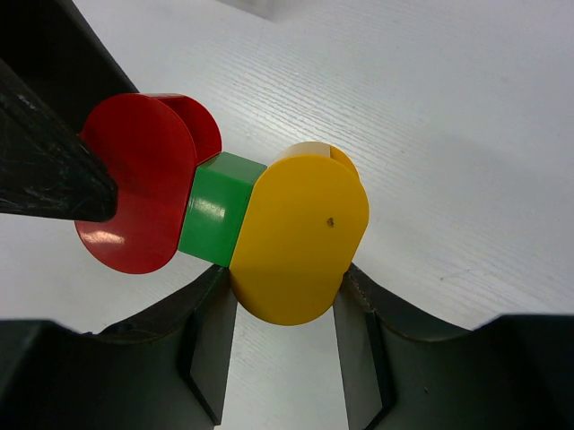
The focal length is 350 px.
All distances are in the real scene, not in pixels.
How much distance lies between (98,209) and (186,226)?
29 mm

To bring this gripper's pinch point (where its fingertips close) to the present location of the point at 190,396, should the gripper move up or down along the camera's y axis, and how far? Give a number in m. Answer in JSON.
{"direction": "down", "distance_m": 0.021}

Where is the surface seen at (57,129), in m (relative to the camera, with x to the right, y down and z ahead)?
(-0.055, -0.021, 0.085)

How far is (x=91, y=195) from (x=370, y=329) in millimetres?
78

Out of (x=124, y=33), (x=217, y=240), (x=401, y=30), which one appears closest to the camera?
(x=217, y=240)

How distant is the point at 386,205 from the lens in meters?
0.247

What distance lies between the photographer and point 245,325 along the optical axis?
0.860 ft

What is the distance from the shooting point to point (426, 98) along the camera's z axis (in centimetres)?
24.8

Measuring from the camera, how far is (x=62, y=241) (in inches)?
12.27

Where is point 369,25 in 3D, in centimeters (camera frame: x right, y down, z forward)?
(6.4, -14.1, 26.4)

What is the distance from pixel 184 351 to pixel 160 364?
0.046 feet

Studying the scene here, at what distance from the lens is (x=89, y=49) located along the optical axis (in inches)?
5.14

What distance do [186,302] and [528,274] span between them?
221 millimetres

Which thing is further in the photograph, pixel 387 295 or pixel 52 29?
pixel 52 29

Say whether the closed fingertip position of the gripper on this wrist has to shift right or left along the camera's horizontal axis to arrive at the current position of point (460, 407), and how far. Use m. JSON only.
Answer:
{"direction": "right", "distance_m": 0.023}

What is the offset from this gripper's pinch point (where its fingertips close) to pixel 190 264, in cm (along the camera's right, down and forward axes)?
(-7.4, 2.0, 12.9)

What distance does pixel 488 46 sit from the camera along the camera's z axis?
0.241 m

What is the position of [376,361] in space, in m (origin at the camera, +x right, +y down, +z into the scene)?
(0.020, 0.031, 0.075)

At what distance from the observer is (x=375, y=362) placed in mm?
75

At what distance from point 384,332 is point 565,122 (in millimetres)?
237

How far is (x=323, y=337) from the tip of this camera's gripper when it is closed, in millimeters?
122

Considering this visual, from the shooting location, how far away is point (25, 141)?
83 millimetres

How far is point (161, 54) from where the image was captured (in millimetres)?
306

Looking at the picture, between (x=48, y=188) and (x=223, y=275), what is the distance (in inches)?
2.23

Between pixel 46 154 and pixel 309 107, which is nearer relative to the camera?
pixel 46 154

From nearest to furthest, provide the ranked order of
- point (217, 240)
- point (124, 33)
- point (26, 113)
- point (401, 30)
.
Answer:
point (26, 113)
point (217, 240)
point (401, 30)
point (124, 33)

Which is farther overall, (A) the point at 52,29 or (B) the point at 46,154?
(A) the point at 52,29
